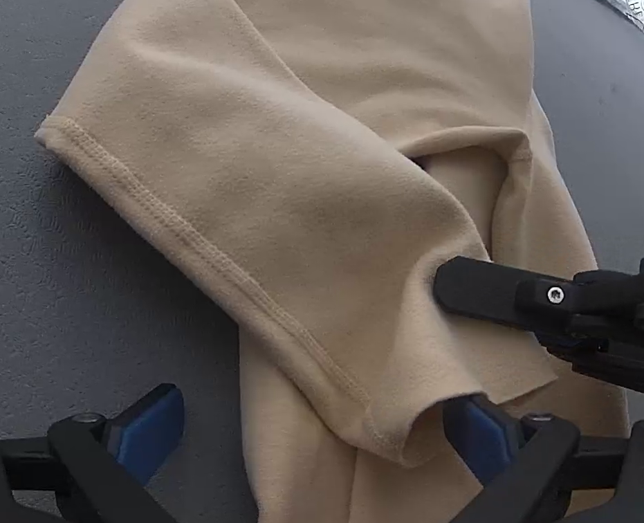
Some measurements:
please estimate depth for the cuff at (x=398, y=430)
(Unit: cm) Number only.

13.2

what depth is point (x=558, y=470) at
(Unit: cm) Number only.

7.8

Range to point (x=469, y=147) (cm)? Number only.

20.7

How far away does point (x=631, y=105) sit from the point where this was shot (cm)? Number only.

42.5

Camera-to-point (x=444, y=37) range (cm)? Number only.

23.3

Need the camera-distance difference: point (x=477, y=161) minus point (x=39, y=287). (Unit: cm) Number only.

6.1

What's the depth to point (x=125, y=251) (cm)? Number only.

16.7

